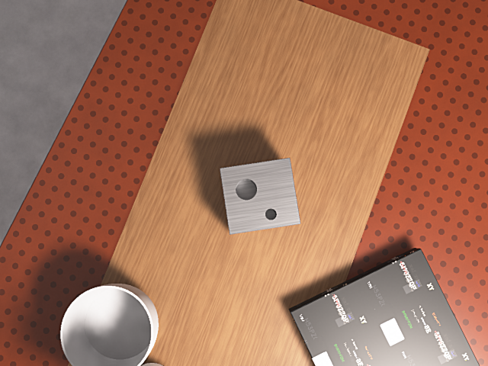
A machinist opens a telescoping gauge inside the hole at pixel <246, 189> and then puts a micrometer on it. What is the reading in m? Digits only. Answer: 0.022
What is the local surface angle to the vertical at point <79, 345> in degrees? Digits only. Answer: 6
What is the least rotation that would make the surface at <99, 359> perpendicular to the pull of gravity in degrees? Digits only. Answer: 80
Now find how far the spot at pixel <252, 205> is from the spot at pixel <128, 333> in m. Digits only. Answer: 0.199
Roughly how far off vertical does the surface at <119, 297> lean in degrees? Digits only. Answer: 90
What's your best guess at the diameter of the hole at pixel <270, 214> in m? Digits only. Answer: 0.012
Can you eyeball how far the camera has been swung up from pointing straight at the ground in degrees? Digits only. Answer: 5
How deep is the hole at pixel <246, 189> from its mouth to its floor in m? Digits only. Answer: 0.018
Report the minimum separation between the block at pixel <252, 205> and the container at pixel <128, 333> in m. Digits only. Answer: 0.108
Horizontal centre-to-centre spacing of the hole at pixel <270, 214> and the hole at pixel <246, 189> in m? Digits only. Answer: 0.035
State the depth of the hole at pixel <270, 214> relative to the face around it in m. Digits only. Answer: 0.019
